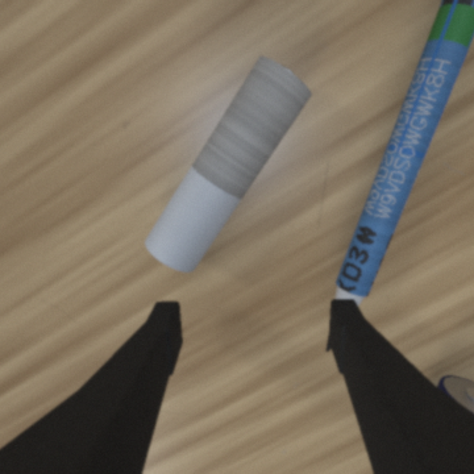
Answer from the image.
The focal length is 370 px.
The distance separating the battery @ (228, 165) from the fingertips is 52 millimeters.
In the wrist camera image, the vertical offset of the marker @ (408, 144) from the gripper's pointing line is 56 millimeters up.
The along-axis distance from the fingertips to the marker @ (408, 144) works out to 6 millimeters.
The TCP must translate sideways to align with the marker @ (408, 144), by 45 millimeters to the right.
